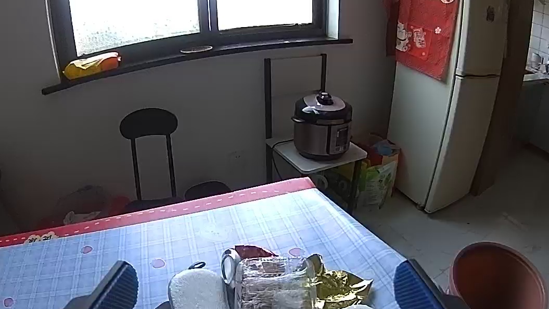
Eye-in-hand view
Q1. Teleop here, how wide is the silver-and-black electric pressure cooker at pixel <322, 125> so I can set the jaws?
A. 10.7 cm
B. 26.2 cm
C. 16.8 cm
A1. B. 26.2 cm

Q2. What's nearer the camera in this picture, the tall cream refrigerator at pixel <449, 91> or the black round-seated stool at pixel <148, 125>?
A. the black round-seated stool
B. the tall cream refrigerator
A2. A. the black round-seated stool

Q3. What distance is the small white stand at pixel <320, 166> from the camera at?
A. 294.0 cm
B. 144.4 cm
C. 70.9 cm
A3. B. 144.4 cm

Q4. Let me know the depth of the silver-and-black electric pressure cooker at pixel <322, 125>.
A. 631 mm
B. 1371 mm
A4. B. 1371 mm

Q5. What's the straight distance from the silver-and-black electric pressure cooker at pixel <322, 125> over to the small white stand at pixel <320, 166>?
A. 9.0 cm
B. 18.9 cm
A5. B. 18.9 cm

